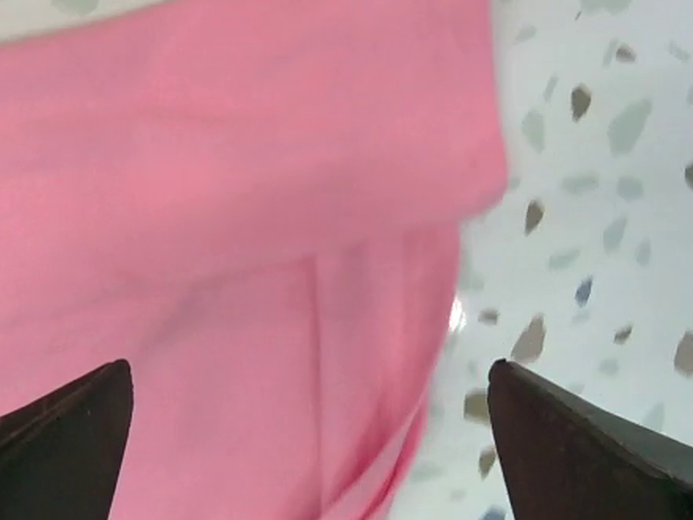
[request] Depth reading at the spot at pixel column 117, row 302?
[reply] 24.4 cm
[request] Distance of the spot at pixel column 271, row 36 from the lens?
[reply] 23.9 cm
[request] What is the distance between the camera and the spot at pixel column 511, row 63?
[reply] 25.3 cm
